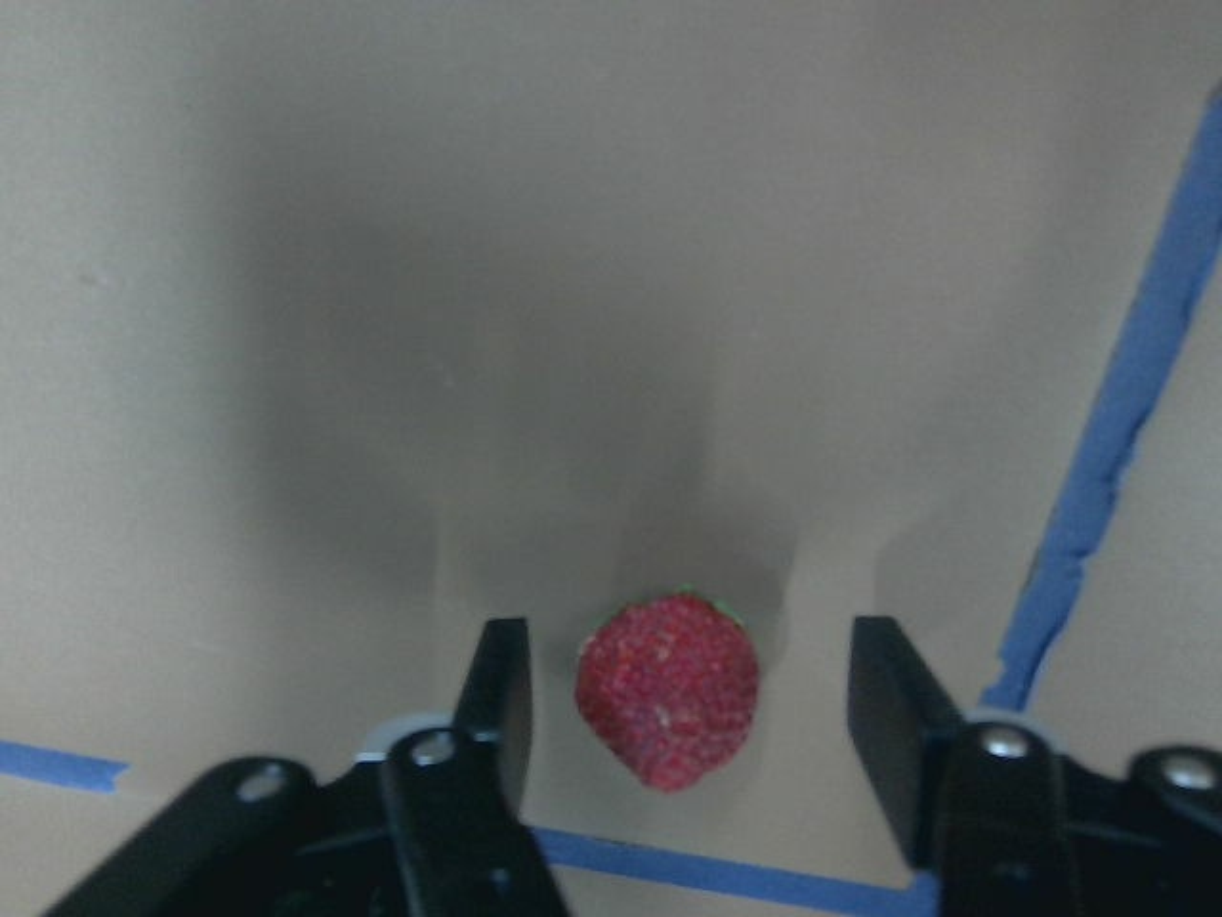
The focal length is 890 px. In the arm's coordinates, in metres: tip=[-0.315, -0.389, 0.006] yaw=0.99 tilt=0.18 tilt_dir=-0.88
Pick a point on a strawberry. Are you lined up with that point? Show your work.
Strawberry: at (669, 673)
Spot straight below the gripper: (691, 671)
Gap right in the picture ≈ -0.003 m
Gap up in the picture ≈ 0.003 m
Picture right, in the arm's axes = (cos(yaw), sin(yaw)) = (cos(0.99), sin(0.99)) = (0.549, 0.836)
Picture up, in the arm's axes = (-sin(yaw), cos(yaw)) = (-0.836, 0.549)
Move = gap right × picture right + gap up × picture up = -0.003 × (0.549, 0.836) + 0.003 × (-0.836, 0.549) = (-0.004, -0.001) m
New position = tip + move = (-0.315, -0.389) + (-0.004, -0.001) = (-0.319, -0.390) m
Distance to move = √((-0.004)² + (-0.001)²) = 0.004 m
Lined up (within 0.02 m)? 0.004 < 0.02, so yes
